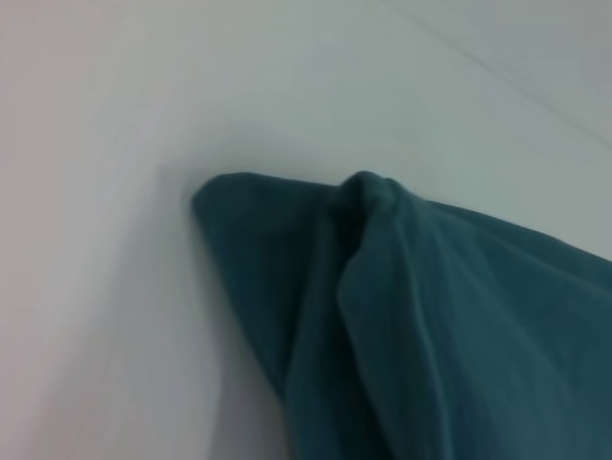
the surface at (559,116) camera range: 40 centimetres
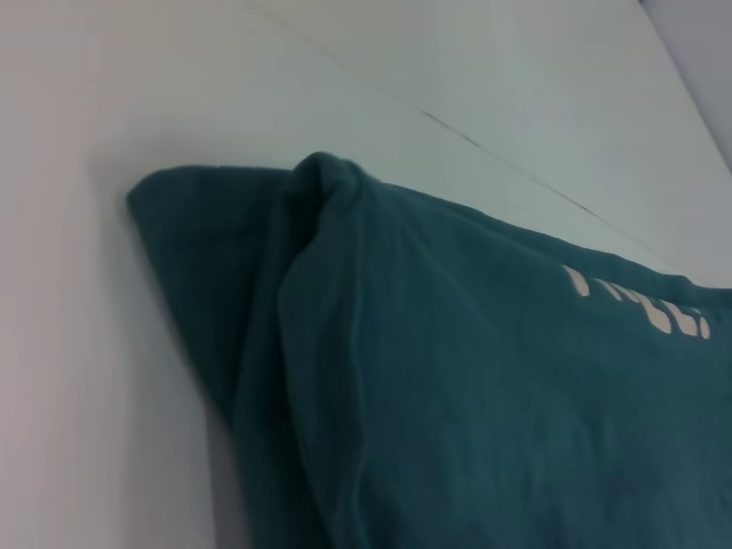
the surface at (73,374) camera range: 16 centimetres
